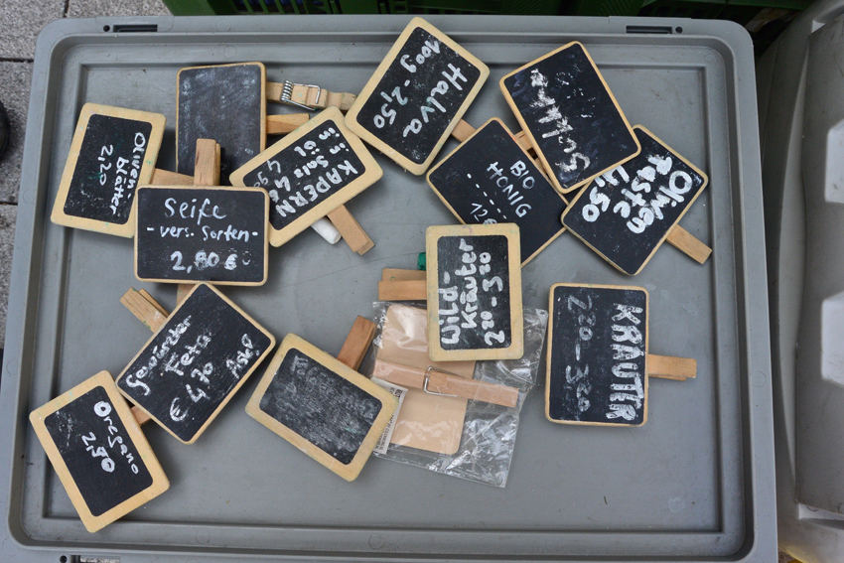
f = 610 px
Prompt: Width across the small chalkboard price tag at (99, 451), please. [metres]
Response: about 0.073 metres

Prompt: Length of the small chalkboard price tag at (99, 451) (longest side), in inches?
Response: about 4.2 inches

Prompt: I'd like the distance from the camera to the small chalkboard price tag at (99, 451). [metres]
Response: about 0.479 metres

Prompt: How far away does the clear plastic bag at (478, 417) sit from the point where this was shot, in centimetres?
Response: about 48.2 centimetres

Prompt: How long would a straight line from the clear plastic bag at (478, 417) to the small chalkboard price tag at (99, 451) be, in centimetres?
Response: about 30.0 centimetres

